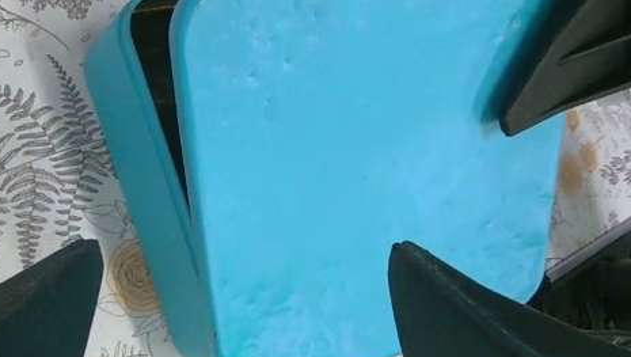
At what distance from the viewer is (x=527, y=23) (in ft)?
0.852

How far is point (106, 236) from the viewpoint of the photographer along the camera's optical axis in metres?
0.282

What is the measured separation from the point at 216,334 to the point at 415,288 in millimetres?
128

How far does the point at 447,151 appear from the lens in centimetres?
25.9

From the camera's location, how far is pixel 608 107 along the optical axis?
60.9cm

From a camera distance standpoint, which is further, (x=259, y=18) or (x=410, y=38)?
(x=410, y=38)

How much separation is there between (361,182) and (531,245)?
11.1 cm

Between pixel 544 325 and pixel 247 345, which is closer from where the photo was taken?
pixel 544 325

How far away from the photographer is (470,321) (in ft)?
0.319

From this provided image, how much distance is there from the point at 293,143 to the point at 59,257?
0.116 meters

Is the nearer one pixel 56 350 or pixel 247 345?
pixel 56 350

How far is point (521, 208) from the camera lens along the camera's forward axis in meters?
0.292

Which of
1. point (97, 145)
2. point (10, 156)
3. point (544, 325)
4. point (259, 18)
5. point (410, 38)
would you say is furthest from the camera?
point (97, 145)

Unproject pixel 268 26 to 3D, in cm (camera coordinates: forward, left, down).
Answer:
(20.3, 1.7, -5.3)

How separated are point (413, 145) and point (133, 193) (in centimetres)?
12.8

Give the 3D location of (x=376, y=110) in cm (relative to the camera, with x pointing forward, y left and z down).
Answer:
(23.6, -2.4, -2.7)

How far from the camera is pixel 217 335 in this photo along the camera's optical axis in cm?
23.4

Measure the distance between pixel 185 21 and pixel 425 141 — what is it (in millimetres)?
115

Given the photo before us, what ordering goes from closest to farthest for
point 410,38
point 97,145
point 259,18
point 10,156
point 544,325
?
point 544,325
point 259,18
point 410,38
point 10,156
point 97,145

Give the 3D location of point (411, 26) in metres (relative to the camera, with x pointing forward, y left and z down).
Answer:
(0.231, -0.037, -0.059)

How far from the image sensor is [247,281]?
23.2 centimetres

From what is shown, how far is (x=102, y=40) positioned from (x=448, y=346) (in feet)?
0.705

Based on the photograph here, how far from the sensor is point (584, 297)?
51.0 centimetres
